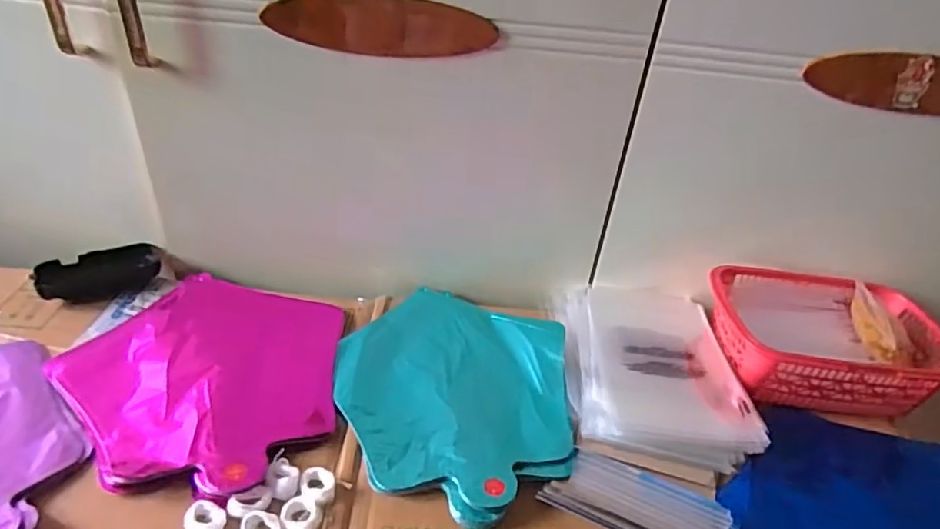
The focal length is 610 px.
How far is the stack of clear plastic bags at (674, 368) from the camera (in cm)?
57.5
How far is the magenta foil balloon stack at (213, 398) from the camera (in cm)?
53.6
